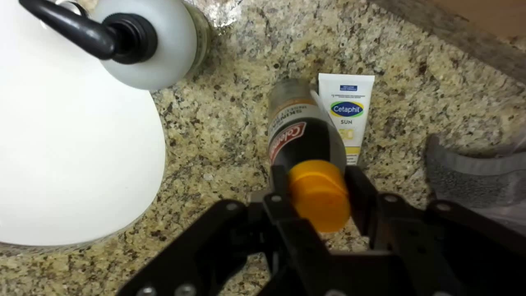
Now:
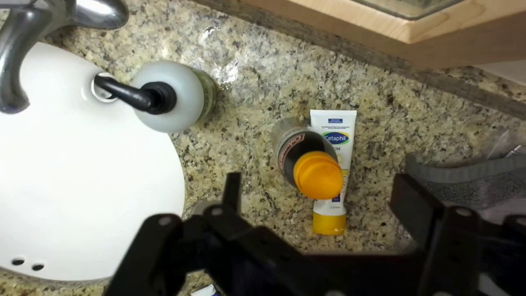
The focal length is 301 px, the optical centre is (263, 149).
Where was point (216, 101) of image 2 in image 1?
[210, 49]
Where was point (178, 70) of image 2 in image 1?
[163, 0]
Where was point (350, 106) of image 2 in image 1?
[374, 72]
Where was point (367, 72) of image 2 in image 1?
[402, 31]
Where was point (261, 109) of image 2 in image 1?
[265, 66]
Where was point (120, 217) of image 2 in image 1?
[86, 180]
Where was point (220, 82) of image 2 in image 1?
[217, 24]
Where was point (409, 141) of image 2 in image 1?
[434, 120]
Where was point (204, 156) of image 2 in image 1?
[190, 117]
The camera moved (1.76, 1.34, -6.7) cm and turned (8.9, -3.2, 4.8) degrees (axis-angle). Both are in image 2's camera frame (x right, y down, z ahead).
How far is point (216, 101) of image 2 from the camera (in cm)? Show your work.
Same point in image 1: (210, 49)
Lens distortion: small
Corrected for the turn = (210, 49) rotated by (-8.9, 3.2, -4.8) degrees = (223, 103)
Disparity in x = 223 - 216 = 7 px, too small to triangulate
Estimated depth ≈ 38.5 cm
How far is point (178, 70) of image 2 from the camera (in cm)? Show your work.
Same point in image 1: (163, 0)
Lens distortion: small
Corrected for the turn = (163, 0) rotated by (-8.9, 3.2, -4.8) degrees = (177, 64)
Disparity in y = 64 - 70 = -6 px, too small to triangulate
Estimated depth ≈ 25.2 cm
